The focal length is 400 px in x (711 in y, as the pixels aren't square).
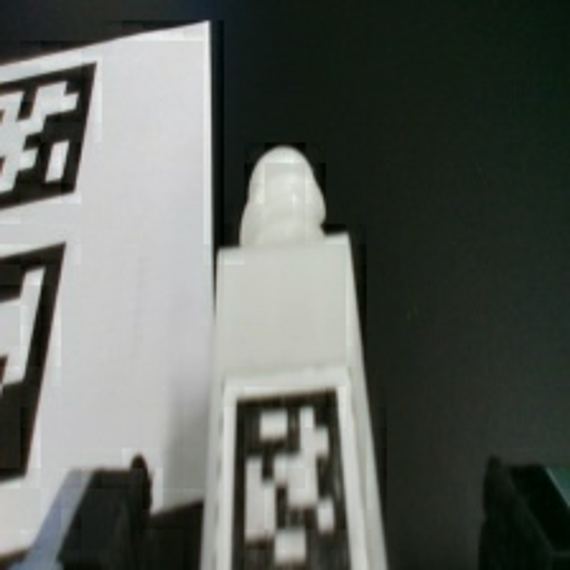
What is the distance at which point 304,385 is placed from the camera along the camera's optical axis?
7.8 centimetres

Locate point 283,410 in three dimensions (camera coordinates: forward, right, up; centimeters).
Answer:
(7.6, -0.1, -1.4)

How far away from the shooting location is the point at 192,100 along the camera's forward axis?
167mm

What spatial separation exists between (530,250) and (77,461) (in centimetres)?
13.9

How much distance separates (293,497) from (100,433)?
0.066m

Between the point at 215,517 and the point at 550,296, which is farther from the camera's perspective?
the point at 550,296

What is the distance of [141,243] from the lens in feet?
0.450

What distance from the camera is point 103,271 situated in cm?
13.3

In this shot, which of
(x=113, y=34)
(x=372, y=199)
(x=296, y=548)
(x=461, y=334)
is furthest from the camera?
(x=113, y=34)

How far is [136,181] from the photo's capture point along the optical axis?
149 mm

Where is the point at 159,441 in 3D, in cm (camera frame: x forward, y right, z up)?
(10.9, -3.5, -2.4)

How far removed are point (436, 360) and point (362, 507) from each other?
55 millimetres

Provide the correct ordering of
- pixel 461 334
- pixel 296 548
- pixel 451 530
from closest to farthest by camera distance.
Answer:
pixel 296 548, pixel 451 530, pixel 461 334

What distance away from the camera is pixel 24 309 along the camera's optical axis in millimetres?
129

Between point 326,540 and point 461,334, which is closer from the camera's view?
point 326,540

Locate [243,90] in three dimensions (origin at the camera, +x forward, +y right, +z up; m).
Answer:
(0.169, -0.019, 0.045)

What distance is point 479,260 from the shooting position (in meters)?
0.128

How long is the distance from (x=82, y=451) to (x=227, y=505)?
0.059 metres

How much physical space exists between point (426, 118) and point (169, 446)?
0.378ft

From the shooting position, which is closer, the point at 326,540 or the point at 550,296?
the point at 326,540

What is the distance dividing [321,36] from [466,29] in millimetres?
64

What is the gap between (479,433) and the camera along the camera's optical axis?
0.349 ft

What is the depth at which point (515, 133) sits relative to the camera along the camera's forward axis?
15.1cm
